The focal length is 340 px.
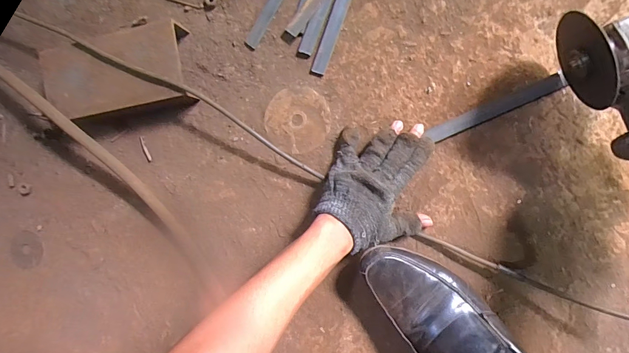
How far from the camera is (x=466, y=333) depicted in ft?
1.25

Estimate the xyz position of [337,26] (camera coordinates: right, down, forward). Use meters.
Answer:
(0.031, -0.200, 0.456)

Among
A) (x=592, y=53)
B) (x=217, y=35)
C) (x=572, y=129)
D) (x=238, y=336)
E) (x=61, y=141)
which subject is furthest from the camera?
(x=61, y=141)

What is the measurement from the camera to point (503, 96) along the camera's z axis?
429mm

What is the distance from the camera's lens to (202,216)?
511mm

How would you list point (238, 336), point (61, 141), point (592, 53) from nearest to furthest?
point (238, 336)
point (592, 53)
point (61, 141)

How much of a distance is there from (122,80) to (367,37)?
33.9 cm

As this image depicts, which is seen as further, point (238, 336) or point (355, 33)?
point (355, 33)

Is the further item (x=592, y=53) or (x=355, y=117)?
(x=355, y=117)

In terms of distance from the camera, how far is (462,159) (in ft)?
1.45

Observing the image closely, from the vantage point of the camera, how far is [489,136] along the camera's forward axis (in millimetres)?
434

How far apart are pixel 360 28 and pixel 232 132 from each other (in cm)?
22.6

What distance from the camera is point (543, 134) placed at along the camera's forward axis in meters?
0.42

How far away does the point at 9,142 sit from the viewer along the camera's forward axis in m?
0.61

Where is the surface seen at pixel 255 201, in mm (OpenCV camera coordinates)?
(-85, 35, 493)

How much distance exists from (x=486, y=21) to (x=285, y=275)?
389 millimetres

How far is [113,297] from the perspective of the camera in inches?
21.60

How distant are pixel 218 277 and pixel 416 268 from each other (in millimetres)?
283

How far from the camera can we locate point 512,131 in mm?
428

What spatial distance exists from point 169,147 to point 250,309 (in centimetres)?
31.6

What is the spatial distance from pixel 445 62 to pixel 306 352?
437 mm

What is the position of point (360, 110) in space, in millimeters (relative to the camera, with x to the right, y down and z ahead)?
(62, -88, 458)

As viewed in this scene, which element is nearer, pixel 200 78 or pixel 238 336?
pixel 238 336
